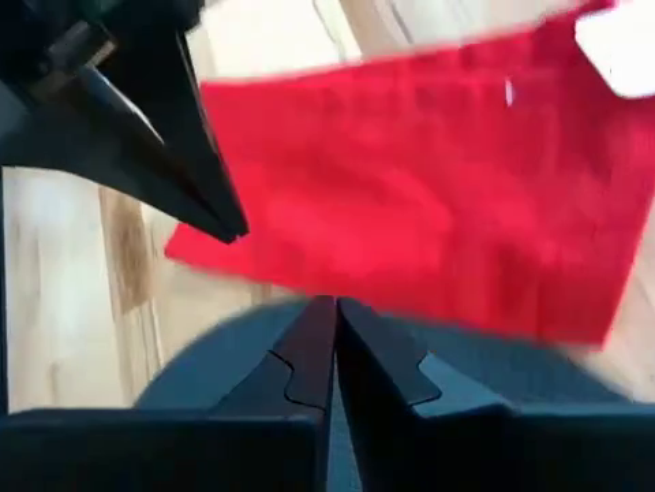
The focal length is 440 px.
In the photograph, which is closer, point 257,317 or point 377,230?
point 377,230

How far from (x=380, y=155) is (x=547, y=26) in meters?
0.083

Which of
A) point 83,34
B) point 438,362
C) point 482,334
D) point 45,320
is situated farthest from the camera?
point 45,320

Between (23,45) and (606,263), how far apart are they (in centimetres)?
17.8

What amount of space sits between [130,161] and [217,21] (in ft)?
0.720

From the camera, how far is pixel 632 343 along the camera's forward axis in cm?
15.8

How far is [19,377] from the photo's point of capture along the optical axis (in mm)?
357

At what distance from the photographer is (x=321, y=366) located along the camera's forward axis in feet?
0.230

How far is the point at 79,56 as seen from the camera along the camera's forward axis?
4.05 inches

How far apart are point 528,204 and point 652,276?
0.156ft

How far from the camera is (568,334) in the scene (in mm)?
160

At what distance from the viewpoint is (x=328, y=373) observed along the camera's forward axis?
0.068m

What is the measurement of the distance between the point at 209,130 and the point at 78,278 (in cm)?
26.4

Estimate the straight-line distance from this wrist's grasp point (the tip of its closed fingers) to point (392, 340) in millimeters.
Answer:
30

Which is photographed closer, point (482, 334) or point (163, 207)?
point (163, 207)

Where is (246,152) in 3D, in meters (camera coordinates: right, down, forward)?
(-0.047, -0.054, 0.254)

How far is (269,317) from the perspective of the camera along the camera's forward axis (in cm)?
23.7

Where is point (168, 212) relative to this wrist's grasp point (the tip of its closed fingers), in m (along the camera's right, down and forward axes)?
(-0.056, -0.029, 0.032)

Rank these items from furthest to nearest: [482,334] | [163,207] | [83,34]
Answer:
[482,334]
[163,207]
[83,34]

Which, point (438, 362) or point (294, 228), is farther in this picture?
point (294, 228)

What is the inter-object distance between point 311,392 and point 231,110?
0.235 meters

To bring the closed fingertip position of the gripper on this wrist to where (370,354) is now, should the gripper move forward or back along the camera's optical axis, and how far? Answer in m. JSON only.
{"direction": "back", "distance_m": 0.035}

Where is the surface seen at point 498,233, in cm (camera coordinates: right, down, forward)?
(6.4, -0.5, 17.0)

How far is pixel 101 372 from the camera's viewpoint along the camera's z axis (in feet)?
0.992

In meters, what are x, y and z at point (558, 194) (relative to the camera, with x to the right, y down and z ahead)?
(0.081, -0.018, 0.161)

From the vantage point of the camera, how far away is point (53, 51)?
0.101 metres

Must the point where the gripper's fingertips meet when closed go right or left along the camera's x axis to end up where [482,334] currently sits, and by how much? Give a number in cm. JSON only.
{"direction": "right", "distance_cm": 5.7}
